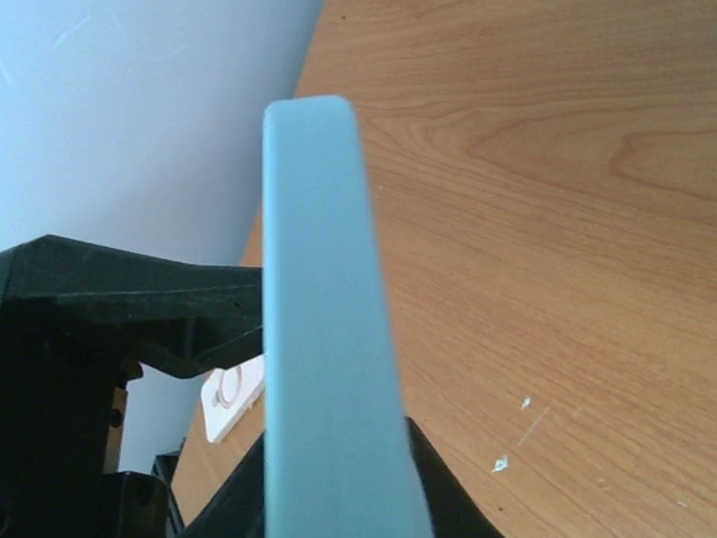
**Question:** In three-dimensional space, how far apart are pixel [434, 198] and pixel [140, 51]?
A. 25.8 inches B. 40.8 inches C. 16.4 inches D. 64.3 inches
**Answer:** C

**Question:** In three-dimensional space, how far apart are pixel [624, 438] and pixel [324, 113]?
A. 37.6 inches B. 9.3 inches C. 18.7 inches D. 75.5 inches
**Answer:** B

**Question:** In three-dimensional space, how far apart are pixel [45, 258] and pixel [66, 274], in inches?
**Answer:** 0.3 inches

**Question:** Would pixel [434, 198] be farther from the viewpoint than pixel [45, 258]?
A. Yes B. No
**Answer:** A

**Question:** Could you estimate how far pixel [140, 51] is from the camera?
A. 32.4 inches B. 23.1 inches C. 16.5 inches
**Answer:** B

**Question:** Find the depth of pixel [66, 274].
A. 3.1 inches B. 1.9 inches C. 4.9 inches
**Answer:** C

**Question:** What's the camera depth reading for pixel [624, 438]?
A. 9.9 inches B. 5.2 inches
**Answer:** A

